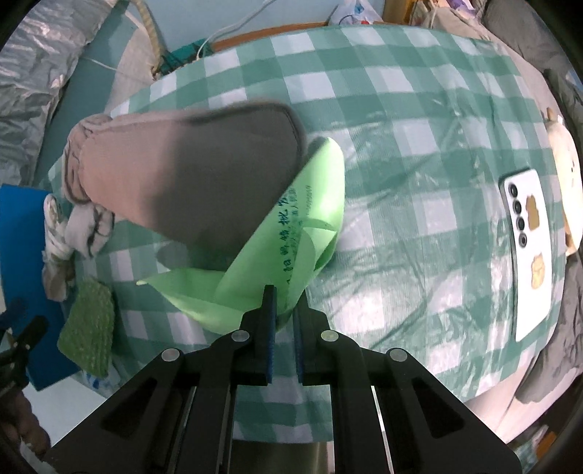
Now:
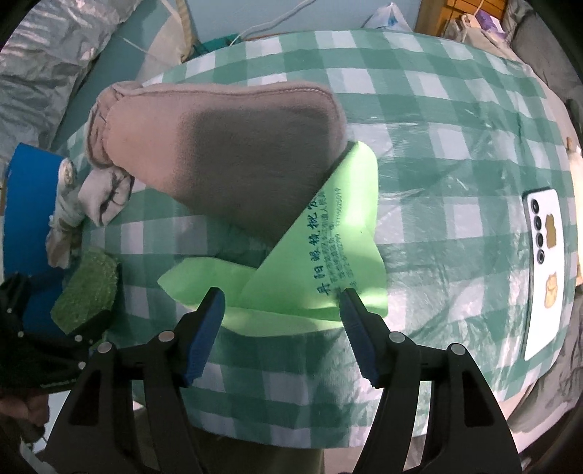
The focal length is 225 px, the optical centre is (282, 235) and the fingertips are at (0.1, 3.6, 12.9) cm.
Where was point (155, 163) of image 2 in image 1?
[130, 197]
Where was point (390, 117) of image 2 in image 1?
[351, 120]
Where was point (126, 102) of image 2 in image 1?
[95, 139]
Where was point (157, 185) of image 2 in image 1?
[134, 218]
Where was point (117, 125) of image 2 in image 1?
[90, 163]
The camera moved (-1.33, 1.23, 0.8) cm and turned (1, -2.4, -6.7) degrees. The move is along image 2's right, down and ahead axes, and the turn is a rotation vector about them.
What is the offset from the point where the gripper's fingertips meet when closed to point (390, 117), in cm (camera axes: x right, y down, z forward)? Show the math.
Same point in image 1: (351, 120)
Lens distortion: too large to triangulate
Depth by eye ≈ 13.7 cm
Right of the camera ≈ 8.1 cm
Down from the camera ≈ -8.9 cm
From the fingertips = (right, down, depth) − fingertips = (8.1, -8.9, 13.7) − (0.1, 3.6, 12.9) = (8.0, -12.5, 0.8) cm
Between the fingers? no
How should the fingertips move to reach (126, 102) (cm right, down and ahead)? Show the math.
Same point in image 1: (95, 139)
Lens distortion: too large to triangulate
Depth by eye ≈ 12.3 cm
Right of the camera ≈ -12.5 cm
Down from the camera ≈ -10.7 cm
From the fingertips = (right, down, depth) − fingertips = (-12.5, -10.7, 12.3) − (0.1, 3.6, 12.9) = (-12.6, -14.3, -0.6) cm
Between the fingers? no
